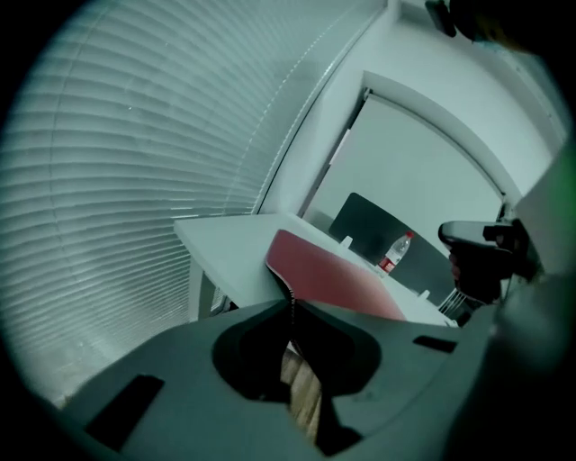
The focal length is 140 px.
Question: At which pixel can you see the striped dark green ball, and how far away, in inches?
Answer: no striped dark green ball visible

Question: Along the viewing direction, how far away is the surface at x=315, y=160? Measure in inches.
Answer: 27.4

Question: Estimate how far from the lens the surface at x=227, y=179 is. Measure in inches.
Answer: 13.6

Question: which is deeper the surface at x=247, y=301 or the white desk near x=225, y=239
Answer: white desk near x=225, y=239

